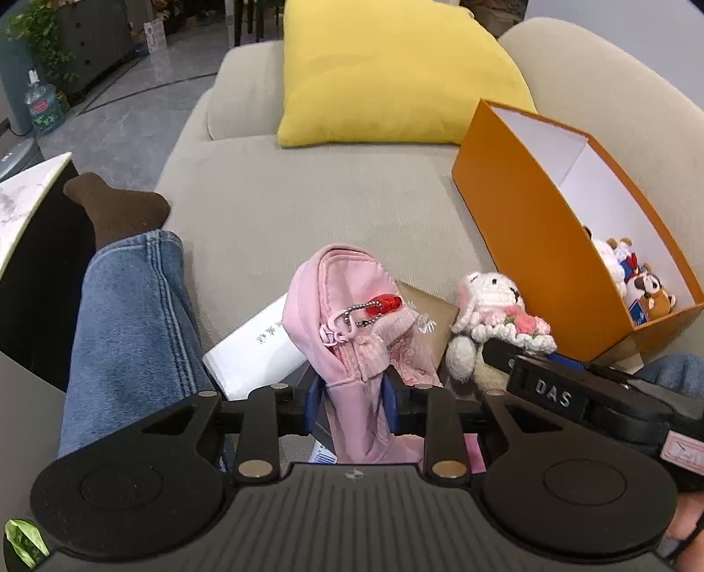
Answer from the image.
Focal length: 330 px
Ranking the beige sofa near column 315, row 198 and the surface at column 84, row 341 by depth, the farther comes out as the beige sofa near column 315, row 198.
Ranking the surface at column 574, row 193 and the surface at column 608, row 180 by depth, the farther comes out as the surface at column 574, row 193.
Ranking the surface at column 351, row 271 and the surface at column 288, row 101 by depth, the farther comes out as the surface at column 288, row 101.
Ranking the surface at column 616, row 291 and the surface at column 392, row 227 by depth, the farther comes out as the surface at column 392, row 227.
